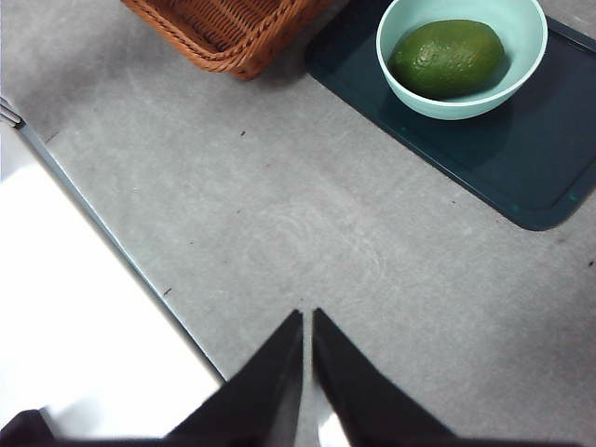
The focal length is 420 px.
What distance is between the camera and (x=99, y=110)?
0.441m

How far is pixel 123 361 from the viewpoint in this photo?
0.351 metres

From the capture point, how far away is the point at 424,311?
31.5cm

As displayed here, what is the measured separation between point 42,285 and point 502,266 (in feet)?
1.302

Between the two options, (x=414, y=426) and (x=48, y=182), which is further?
(x=48, y=182)

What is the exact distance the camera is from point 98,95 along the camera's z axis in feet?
1.469

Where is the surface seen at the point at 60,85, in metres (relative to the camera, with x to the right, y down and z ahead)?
(-0.270, -0.151, 0.464)

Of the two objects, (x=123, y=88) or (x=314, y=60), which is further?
(x=123, y=88)

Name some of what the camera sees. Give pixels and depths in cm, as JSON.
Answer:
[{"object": "bowl", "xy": [526, 37], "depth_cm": 31.5}]

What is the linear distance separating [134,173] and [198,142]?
7.0 centimetres

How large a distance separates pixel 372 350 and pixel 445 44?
0.772 feet

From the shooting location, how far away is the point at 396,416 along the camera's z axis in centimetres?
7.1

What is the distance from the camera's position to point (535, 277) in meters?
0.306

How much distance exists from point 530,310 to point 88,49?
0.506 metres

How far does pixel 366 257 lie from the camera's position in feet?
1.102

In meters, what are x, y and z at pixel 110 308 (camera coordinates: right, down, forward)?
(-0.170, 0.076, 0.368)

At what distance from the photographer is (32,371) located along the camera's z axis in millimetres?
365

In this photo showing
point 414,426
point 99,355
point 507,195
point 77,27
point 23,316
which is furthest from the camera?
point 77,27
